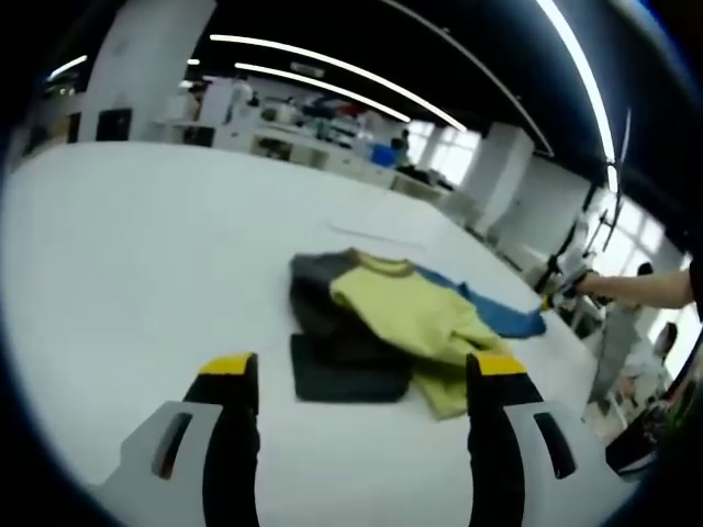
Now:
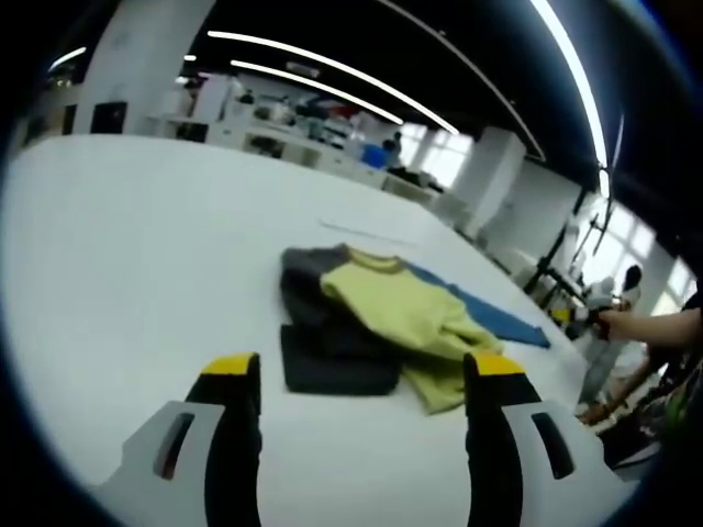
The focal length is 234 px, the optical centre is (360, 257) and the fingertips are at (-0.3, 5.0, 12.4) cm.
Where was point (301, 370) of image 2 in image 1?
[311, 379]
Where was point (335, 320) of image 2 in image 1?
[345, 329]
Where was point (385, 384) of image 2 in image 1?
[394, 391]
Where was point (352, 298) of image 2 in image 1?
[361, 305]
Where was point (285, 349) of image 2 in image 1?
[295, 359]
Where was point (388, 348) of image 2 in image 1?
[397, 356]
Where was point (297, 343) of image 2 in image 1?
[307, 352]
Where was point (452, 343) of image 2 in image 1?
[461, 349]
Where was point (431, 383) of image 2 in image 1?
[440, 389]
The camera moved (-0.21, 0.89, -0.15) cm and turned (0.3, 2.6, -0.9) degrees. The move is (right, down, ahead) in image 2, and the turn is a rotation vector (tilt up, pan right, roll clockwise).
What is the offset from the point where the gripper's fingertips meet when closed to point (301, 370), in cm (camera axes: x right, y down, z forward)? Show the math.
Same point in image 1: (311, 379)
Lens distortion: too large to triangulate
Depth ≈ 17.2 cm
Right of the camera ≈ -4.9 cm
Down from the camera ≈ 9.3 cm
From the fingertips = (right, down, depth) - fingertips = (-4.9, 9.3, 17.2) - (-0.3, 5.0, 12.4) = (-4.6, 4.3, 4.8) cm
Would the fingertips close on that exact spot? no
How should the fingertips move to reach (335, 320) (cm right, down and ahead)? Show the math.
Same point in image 1: (345, 329)
Lens distortion: small
With the camera's turn undone = (345, 329) rotated by (-0.3, -2.6, 0.9) degrees = (333, 330)
Shift in y = 330 - 320 = 10 px
Pixels from centre = 330 - 257 = 73 px
Depth = (focal length × move down - pixels from centre × move ahead) / shift = (234 × 0.89 - 73 × (-0.15)) / 10 = (208.26 - (-10.95)) / 10 = 219.21 / 10 = 21.9 cm
Right of the camera = (x - centre x) × depth / focal length = (335 - 360) × 21.9 / 234 = -2.3 cm
Down from the camera = (y - centre y) × depth / focal length = (320 - 257) × 21.9 / 234 = 5.9 cm
From the fingertips = (right, down, depth) - fingertips = (-2.3, 5.9, 21.9) - (-0.3, 5.0, 12.4) = (-2.0, 0.9, 9.5) cm
Would the fingertips close on that exact spot? no
